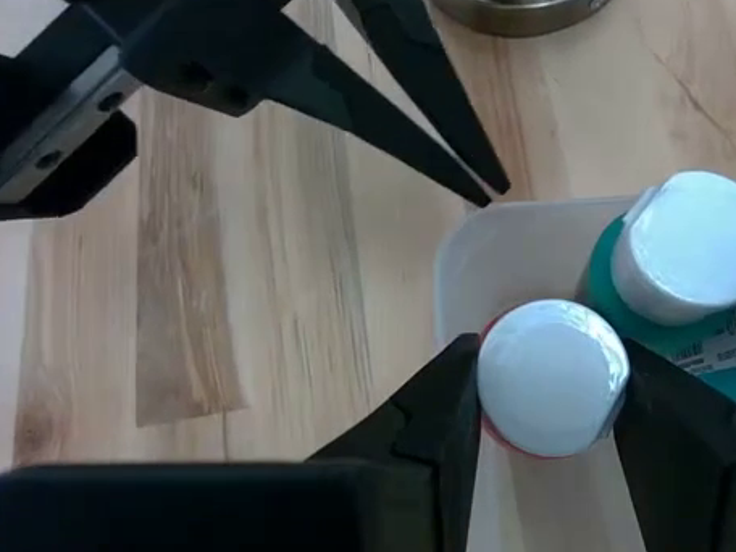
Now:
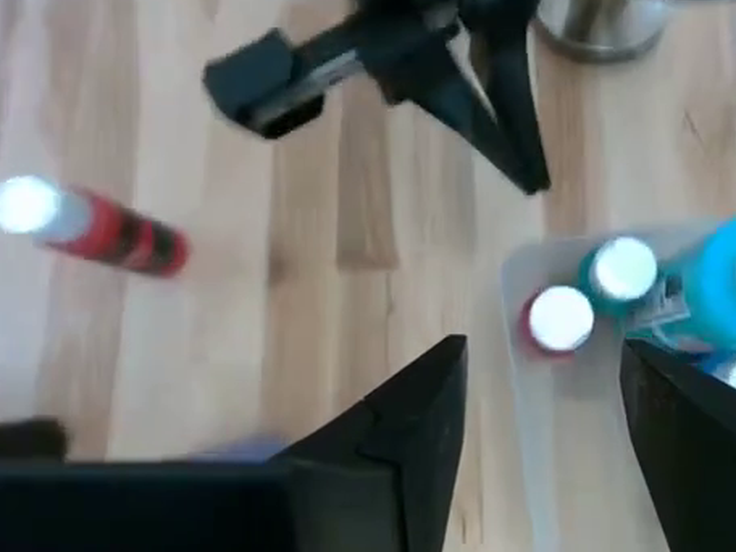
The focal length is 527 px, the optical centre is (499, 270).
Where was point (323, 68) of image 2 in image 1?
moved
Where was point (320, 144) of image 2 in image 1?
[111, 219]
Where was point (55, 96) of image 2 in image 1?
out of view
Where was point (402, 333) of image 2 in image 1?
hidden
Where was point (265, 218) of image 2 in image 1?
[20, 353]
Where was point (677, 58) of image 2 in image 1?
[652, 7]
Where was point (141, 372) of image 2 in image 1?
out of view
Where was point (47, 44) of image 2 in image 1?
out of view
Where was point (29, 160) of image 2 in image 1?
out of view
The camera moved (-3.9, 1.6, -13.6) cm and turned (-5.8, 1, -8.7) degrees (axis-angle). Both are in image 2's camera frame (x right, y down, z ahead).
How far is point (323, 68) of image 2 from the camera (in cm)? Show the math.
Match in image 1: it moved, so can't triangulate
Depth ≈ 20.2 cm
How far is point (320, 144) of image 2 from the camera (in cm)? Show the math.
Match in image 1: (111, 219)
Lens distortion: small
Corrected for the turn = (111, 219) rotated by (5.8, -1, 8.7) degrees = (105, 102)
Shift in x = 105 − 320 = -215 px
Pixels from centre = 105 − 499 = -394 px
Depth = (focal length × move right − pixels from centre × move ahead) / shift = (527 × (-3.9) − (-394) × (-13.6)) / (-215) = (-2055.3 − 5358.4) / (-215) = -7413.7 / (-215) = 34.5 cm
